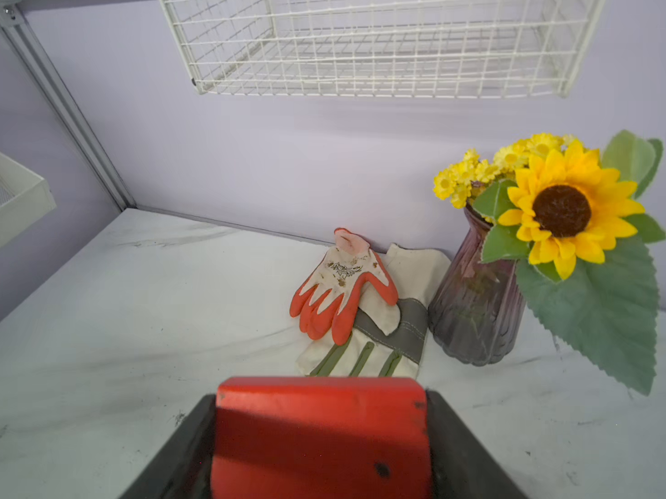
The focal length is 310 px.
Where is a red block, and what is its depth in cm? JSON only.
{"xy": [321, 442], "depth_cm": 8.3}
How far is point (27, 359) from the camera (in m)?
0.463
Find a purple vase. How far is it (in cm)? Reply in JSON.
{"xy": [475, 309], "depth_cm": 33.0}
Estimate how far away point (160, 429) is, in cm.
37.4
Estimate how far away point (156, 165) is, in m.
0.626
